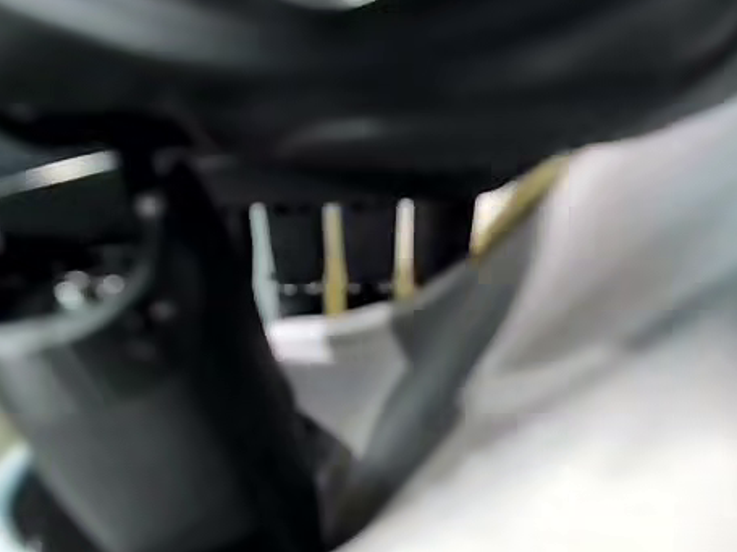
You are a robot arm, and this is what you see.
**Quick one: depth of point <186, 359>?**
I'd say 61 mm.

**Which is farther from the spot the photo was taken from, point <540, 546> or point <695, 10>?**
That would be point <540, 546>.

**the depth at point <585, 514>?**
Approximately 75 mm.

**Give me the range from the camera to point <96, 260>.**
62 mm from the camera.

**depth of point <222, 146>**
About 57 mm from the camera.

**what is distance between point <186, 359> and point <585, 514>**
Around 64 mm, point to point.

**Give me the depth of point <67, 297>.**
62 mm from the camera.

